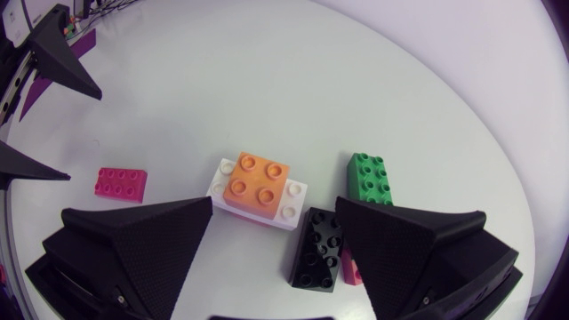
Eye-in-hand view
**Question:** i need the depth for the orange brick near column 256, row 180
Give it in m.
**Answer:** 0.115 meters.

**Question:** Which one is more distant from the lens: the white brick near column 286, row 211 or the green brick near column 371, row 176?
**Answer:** The green brick.

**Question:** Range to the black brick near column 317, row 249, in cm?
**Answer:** 13.2 centimeters.

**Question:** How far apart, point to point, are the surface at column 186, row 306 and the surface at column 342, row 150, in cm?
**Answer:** 20.6 centimeters.

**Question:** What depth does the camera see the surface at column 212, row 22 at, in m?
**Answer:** 0.330 meters.

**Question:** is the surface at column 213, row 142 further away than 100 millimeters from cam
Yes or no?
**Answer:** Yes.

